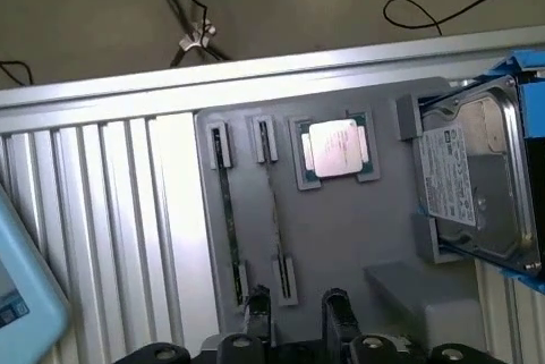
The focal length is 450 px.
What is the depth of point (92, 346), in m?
0.364
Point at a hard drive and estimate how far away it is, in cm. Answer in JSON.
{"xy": [491, 180], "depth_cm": 23.8}
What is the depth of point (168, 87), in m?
0.367
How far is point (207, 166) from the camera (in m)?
0.360
